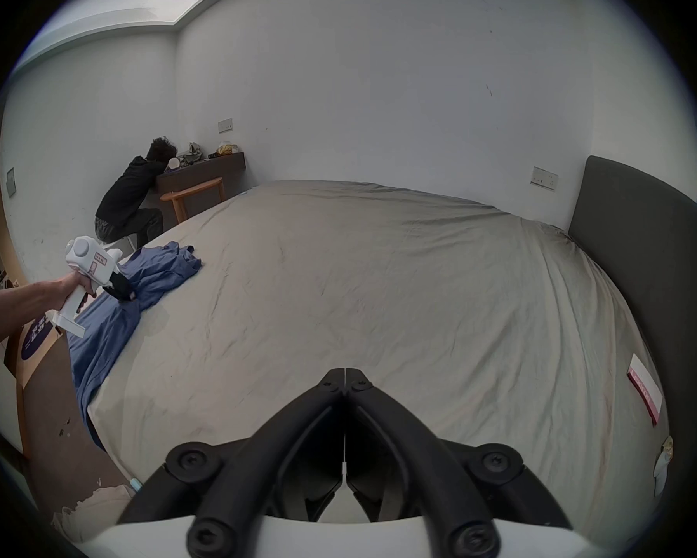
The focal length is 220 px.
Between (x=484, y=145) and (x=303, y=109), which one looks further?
(x=303, y=109)

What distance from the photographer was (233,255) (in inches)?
23.43

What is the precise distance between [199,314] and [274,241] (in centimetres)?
33.3

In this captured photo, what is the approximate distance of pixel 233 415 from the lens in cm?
24.7

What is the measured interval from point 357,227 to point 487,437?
669 millimetres

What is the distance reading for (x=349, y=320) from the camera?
0.401 metres

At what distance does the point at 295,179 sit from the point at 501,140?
129.2 centimetres

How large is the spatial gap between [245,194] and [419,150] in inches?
40.25

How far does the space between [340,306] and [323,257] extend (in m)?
0.188

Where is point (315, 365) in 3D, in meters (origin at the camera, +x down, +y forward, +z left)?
(0.135, 0.326, 0.052)

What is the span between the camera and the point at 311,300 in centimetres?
44.2

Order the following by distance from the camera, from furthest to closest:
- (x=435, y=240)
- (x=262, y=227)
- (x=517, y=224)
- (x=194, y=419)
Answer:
(x=517, y=224) > (x=262, y=227) > (x=435, y=240) > (x=194, y=419)

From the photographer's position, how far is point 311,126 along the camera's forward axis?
1.129 m

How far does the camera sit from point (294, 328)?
1.260 feet

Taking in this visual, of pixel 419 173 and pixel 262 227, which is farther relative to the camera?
pixel 419 173

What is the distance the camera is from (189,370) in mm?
296

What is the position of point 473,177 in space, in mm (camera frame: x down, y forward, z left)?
(-547, 993, -678)

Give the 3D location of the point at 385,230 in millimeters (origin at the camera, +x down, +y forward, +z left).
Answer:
(-161, 709, -121)

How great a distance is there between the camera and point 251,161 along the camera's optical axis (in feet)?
4.607

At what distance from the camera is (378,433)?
63mm

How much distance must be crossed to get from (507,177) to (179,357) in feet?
4.878

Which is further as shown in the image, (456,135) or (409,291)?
(456,135)

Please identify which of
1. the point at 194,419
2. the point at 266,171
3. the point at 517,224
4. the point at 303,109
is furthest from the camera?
the point at 266,171
